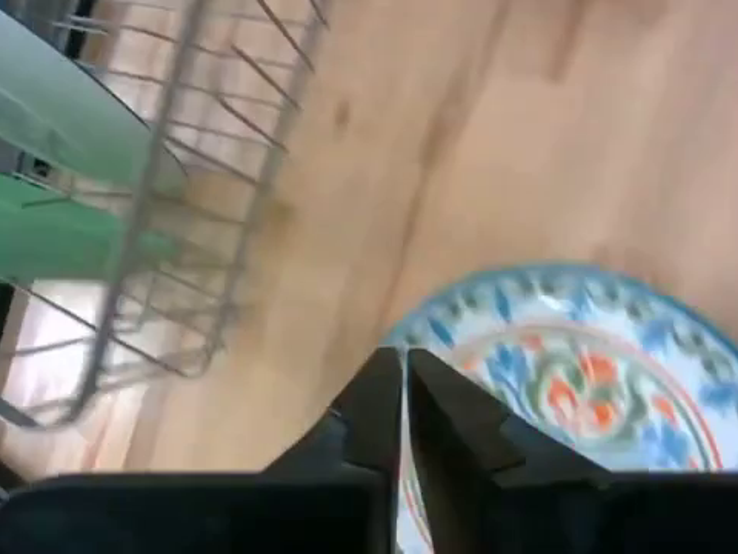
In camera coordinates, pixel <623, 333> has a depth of 9.5 inches.
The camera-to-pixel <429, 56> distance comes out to 12.2 inches.
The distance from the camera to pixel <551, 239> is 10.8 inches.
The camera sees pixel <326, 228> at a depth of 12.9 inches.
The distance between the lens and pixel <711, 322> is 9.6 inches.
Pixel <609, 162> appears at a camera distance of 10.5 inches.
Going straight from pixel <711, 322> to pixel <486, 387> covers 4.4 inches.
